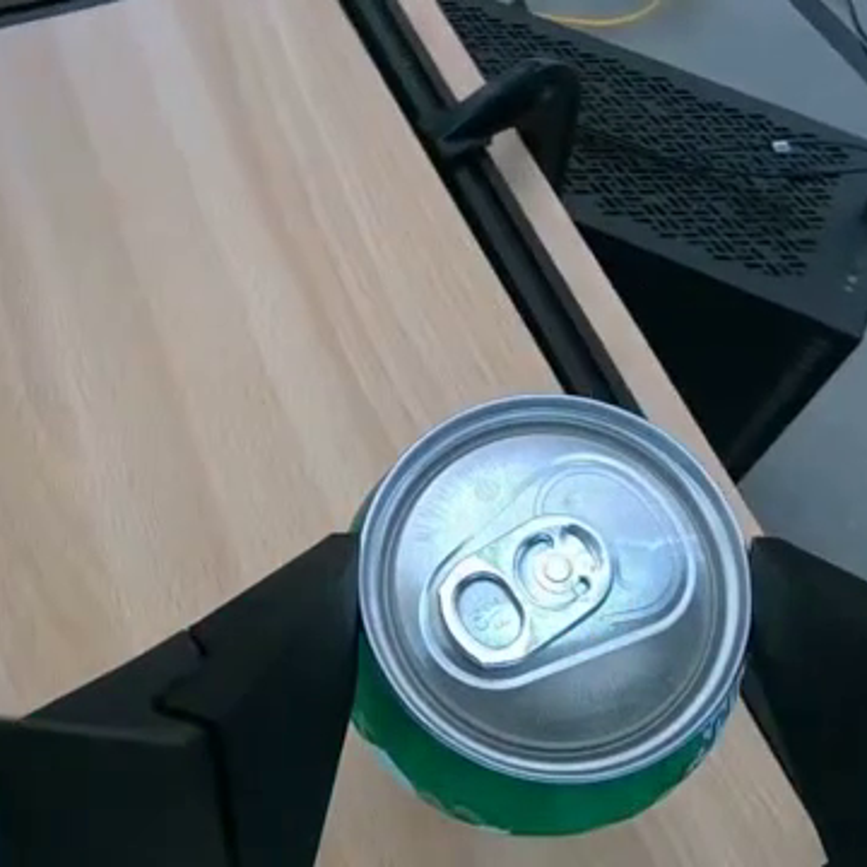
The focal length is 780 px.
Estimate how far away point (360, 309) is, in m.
0.25
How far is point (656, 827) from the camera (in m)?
0.19
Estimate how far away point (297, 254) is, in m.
0.25
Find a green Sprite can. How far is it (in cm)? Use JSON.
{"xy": [552, 562], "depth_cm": 9.8}
